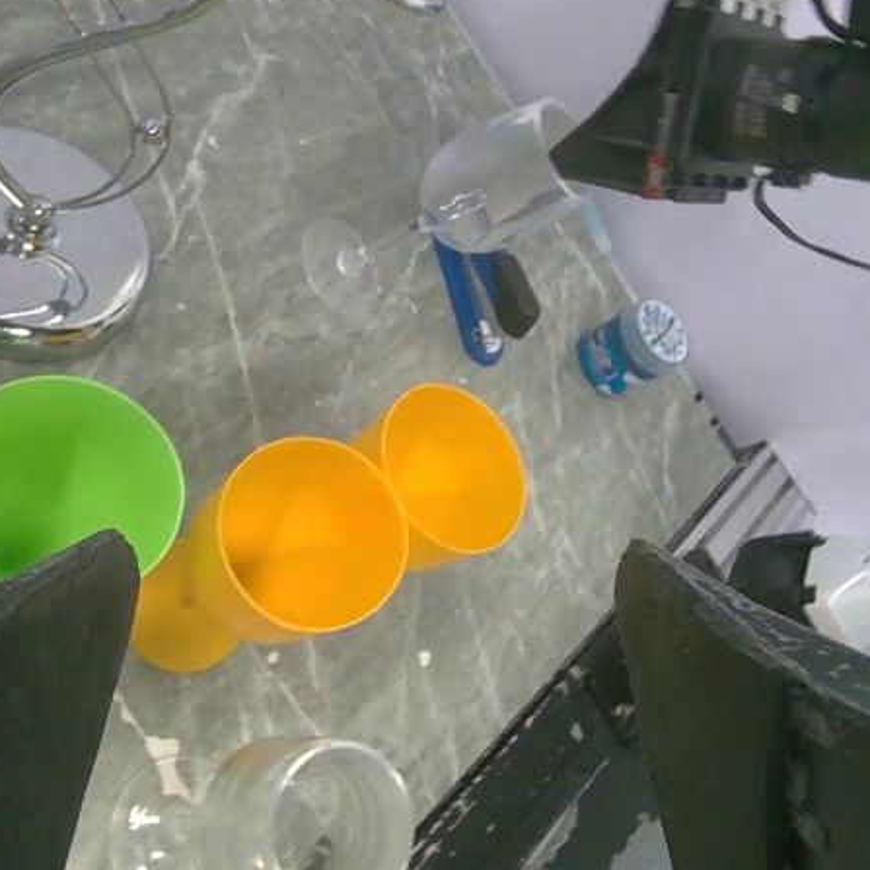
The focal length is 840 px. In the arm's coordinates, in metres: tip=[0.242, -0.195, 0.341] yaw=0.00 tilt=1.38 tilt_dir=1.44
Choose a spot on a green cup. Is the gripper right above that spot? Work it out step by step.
Green cup: pixel (55, 462)
Going straight down, the gripper lands at: (7, 731)
Offset right in the picture ≈ -0.022 m (measured in the arm's xy plane; from this camera angle, the point appears right of the landing spot)
Offset up in the picture ≈ 0.090 m
Picture right, in the arm's axes = (cos(yaw), sin(yaw)) = (cos(0.00), sin(0.00)) = (1.000, 0.000)
Picture up, in the arm's axes = (-sin(yaw), cos(yaw)) = (0.000, 1.000)
Move = offset right × picture right + offset up × picture up = -0.022 × (1.000, 0.000) + 0.090 × (0.000, 1.000) = (-0.022, 0.090) m
New position = tip + move = (0.242, -0.195) + (-0.022, 0.090) = (0.220, -0.105) m
Distance to move = √((-0.022)² + 0.090²) = 0.093 m
Lined up (within 0.02 m)? 0.093 ≥ 0.02, so no
